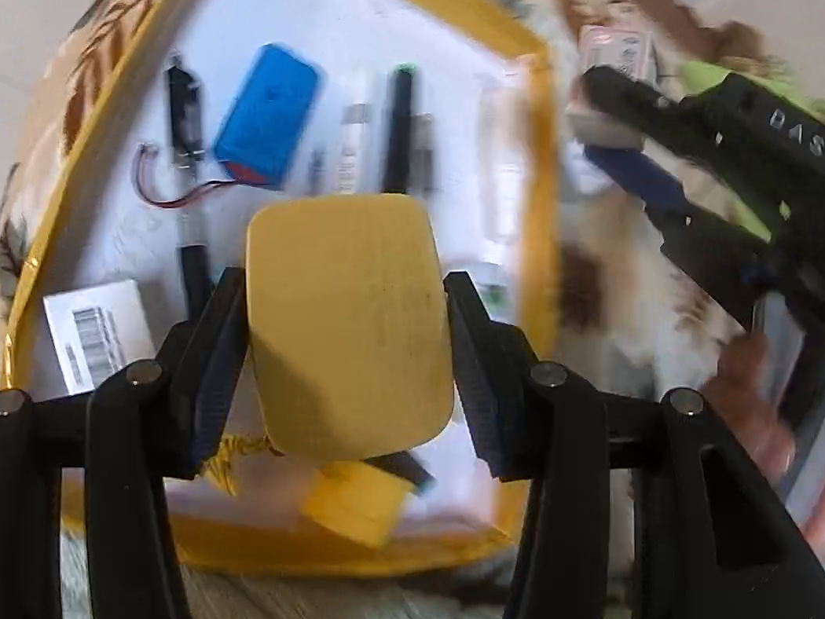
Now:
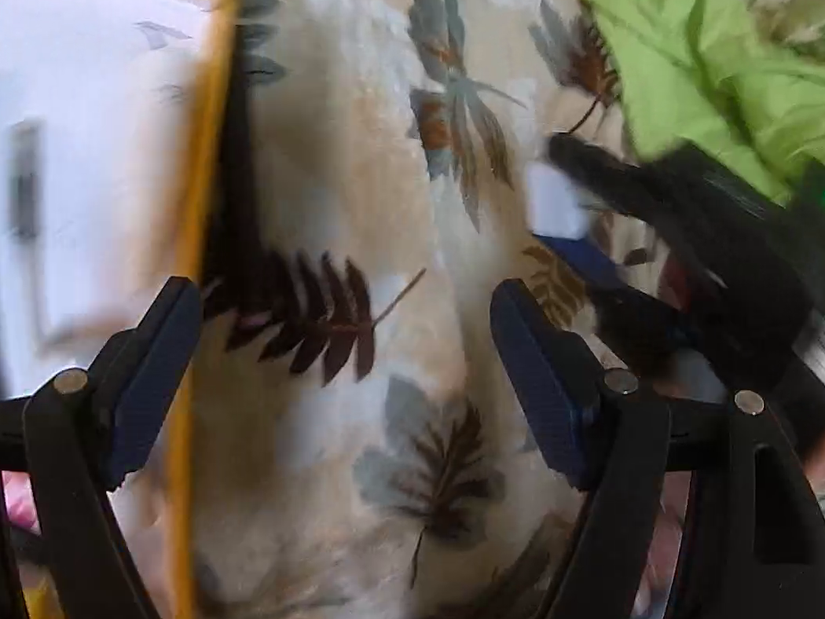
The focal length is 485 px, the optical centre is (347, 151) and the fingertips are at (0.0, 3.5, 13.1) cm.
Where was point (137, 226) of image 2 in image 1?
[501, 201]
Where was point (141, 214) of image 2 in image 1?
[503, 194]
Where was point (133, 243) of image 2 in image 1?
[497, 210]
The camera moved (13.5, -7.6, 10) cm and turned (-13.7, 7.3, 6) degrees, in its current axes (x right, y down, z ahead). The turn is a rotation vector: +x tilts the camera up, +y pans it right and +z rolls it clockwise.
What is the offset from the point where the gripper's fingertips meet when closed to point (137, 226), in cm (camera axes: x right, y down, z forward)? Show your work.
Same point in image 1: (501, 201)
Lens distortion: too large to triangulate
Depth by eye ~ 17.5 cm
Right of the camera ~ -8.2 cm
Down from the camera ~ 2.9 cm
Offset = (right, down, depth) - fingertips = (-8.2, 2.9, 17.5) - (0.0, 3.5, 13.1) = (-8.2, -0.6, 4.4) cm
Between the fingers? no
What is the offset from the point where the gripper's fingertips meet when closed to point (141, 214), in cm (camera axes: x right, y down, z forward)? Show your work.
Same point in image 1: (503, 194)
Lens distortion: too large to triangulate
Depth by eye ~ 17.4 cm
Right of the camera ~ -7.9 cm
Down from the camera ~ 2.4 cm
Offset = (right, down, depth) - fingertips = (-7.9, 2.4, 17.4) - (0.0, 3.5, 13.1) = (-7.9, -1.1, 4.3) cm
Between the fingers? no
